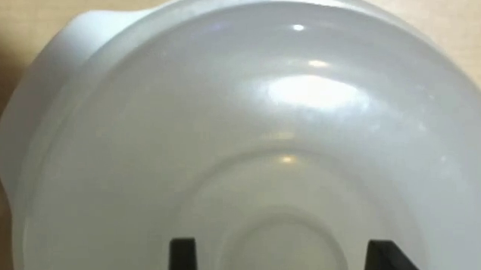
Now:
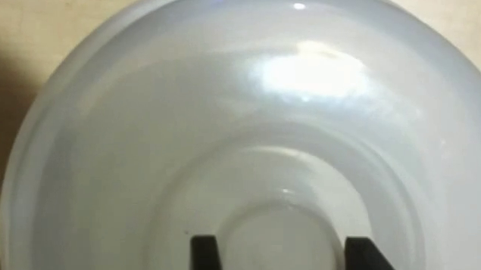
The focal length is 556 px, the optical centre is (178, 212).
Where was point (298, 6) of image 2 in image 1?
moved
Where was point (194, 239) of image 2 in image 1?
moved
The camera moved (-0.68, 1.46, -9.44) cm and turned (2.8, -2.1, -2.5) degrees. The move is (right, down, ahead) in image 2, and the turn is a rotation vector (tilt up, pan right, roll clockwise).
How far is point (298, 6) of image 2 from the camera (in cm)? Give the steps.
Match in image 1: it moved, so can't triangulate
Estimated depth ≈ 18.0 cm
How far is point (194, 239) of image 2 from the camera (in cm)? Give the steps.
Match in image 1: it moved, so can't triangulate
Estimated depth ≈ 16.1 cm
